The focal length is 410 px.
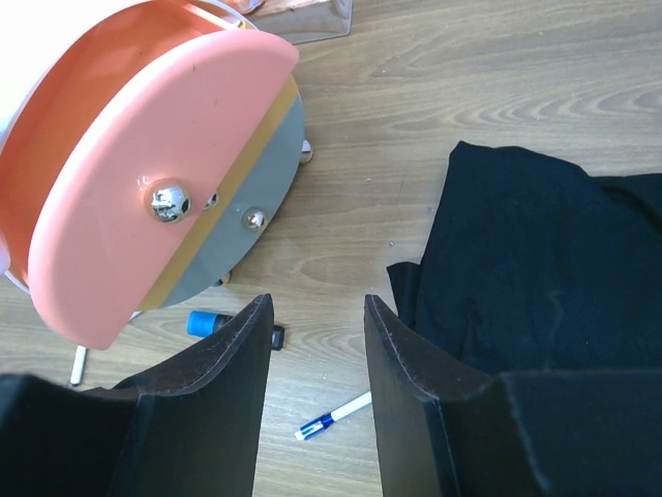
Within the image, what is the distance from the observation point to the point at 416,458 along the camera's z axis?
0.063 meters

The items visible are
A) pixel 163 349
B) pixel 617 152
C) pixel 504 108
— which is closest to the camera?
pixel 617 152

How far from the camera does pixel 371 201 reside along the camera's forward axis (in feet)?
1.289

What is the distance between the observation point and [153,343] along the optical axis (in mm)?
452

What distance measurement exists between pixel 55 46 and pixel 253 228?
197 millimetres

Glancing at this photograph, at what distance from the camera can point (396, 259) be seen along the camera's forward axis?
1.237 ft

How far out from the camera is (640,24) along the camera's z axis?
1.111ft

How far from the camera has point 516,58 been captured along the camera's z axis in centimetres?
36.8

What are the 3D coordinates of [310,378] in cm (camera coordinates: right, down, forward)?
(-2.2, 12.2, 38.7)

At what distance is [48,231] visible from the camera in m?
0.178

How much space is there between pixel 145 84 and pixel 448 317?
269 mm

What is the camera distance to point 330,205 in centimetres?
40.6

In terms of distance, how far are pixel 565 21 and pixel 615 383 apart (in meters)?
0.432

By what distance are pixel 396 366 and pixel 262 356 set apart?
0.057m

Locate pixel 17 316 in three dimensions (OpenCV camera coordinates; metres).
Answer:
(-0.418, 0.086, 0.529)

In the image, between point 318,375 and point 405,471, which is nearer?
point 405,471

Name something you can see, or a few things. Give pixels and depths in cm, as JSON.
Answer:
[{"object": "black cloth", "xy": [538, 259], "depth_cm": 31.9}]
